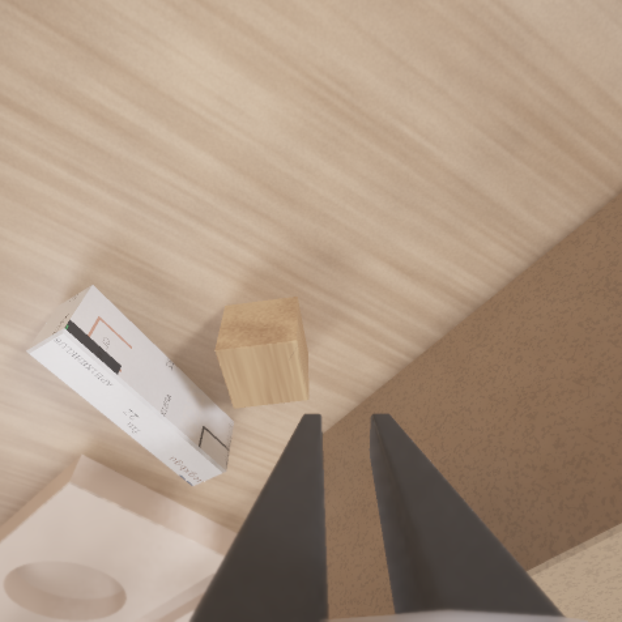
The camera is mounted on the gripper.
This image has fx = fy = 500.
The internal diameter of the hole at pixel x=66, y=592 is 0.051 m.
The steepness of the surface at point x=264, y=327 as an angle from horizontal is 90°.
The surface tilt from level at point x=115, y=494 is 89°.
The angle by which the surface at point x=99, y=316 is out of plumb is 0°.
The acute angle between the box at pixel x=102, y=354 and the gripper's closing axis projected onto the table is 59°.
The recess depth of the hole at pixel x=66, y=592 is 0.010 m.
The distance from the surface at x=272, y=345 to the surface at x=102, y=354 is 0.046 m.
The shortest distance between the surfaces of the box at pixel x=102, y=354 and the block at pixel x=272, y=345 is 0.018 m.
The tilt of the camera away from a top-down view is 35°.
